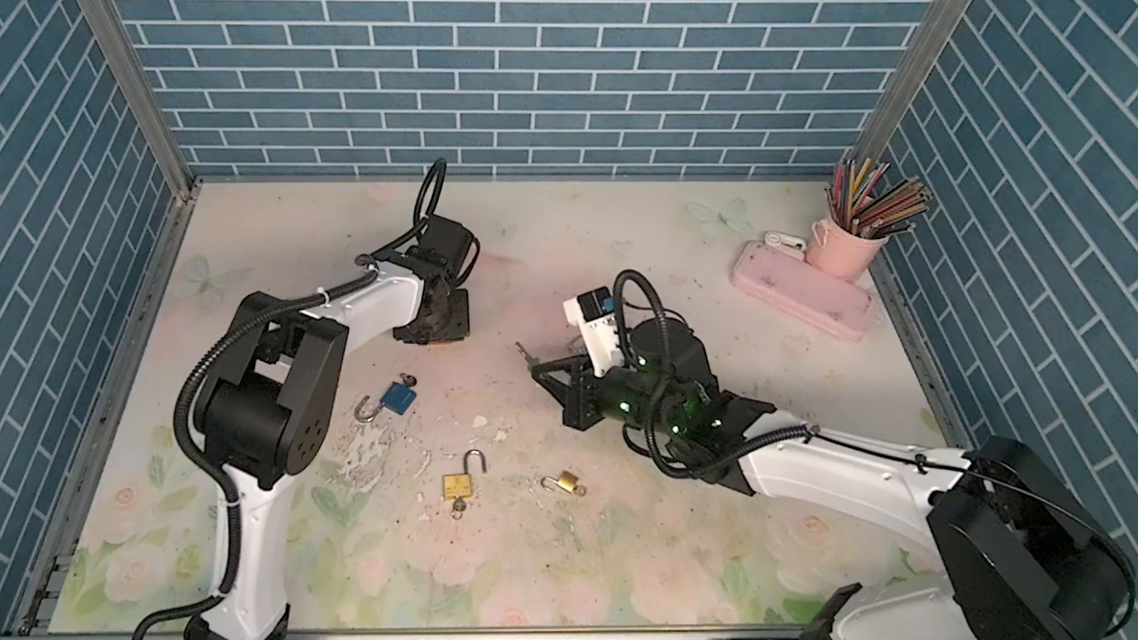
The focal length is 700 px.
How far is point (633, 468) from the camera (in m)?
0.908
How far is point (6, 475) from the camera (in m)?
0.816
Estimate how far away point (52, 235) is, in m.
0.899
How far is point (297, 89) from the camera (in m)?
1.125
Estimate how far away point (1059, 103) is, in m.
0.820
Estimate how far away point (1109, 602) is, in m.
0.447
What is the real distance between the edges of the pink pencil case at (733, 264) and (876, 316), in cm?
21.2
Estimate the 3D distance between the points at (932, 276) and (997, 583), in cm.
73.8
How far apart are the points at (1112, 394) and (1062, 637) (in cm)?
46.0
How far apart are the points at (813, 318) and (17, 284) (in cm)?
106.4
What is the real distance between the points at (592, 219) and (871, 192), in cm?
42.0
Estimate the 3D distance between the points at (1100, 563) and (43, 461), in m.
1.060
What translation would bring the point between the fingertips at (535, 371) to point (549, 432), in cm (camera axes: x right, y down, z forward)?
2.5, 9.9, 9.6
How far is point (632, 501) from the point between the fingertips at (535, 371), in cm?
21.3
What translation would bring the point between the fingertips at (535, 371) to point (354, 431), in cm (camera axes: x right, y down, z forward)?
-23.6, 9.8, 9.5
